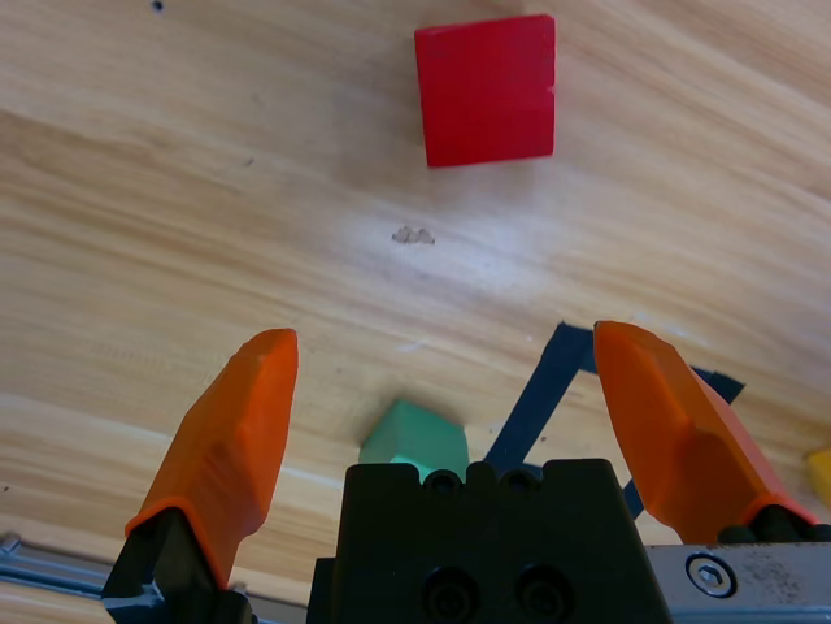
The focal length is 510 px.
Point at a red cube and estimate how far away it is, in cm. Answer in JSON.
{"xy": [486, 89], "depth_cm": 15.1}
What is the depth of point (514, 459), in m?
0.272
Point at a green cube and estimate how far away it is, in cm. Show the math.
Pixel: (416, 440)
Edge pixels: (373, 429), (468, 455)
Apparent size = √((468 - 373)² + (455 - 429)²) = 98 px
Real size ≈ 4.9 cm
Depth = focal length × real size / apparent size = 510 × 4.9 / 98 = 25.5 cm
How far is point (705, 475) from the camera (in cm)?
9.1
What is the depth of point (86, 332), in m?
0.236
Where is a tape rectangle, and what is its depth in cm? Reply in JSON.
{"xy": [545, 390], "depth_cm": 25.1}
